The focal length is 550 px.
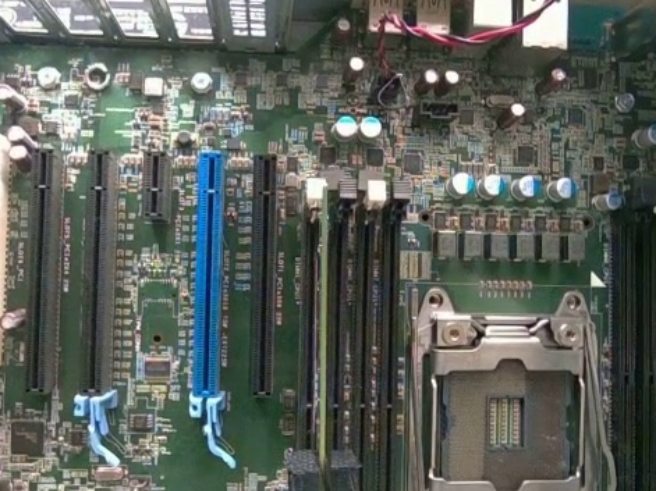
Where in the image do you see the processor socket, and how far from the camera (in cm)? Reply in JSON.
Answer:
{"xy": [504, 409], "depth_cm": 21.5}

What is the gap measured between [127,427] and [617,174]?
0.718 ft

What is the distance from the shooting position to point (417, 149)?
0.221 metres

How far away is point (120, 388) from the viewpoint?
20.1 centimetres

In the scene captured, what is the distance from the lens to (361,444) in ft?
0.681

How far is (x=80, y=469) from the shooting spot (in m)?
0.197

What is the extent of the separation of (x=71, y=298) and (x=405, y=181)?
0.447 feet

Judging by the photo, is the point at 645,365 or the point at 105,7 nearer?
the point at 105,7

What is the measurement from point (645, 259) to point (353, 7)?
6.04 inches

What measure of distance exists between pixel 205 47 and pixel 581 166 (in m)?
0.158

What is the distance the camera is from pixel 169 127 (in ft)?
0.689

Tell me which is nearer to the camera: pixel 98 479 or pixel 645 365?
pixel 98 479

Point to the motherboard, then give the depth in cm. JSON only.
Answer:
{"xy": [518, 134], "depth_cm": 22.7}

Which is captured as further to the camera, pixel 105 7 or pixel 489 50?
pixel 489 50

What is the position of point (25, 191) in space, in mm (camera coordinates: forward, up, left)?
(201, 21, 115)

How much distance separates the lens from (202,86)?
0.212 meters

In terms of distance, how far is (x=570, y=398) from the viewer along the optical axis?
8.62 inches

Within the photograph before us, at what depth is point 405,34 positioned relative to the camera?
211 mm

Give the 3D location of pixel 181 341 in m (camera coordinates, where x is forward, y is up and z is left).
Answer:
(0.205, -0.037, 0.056)
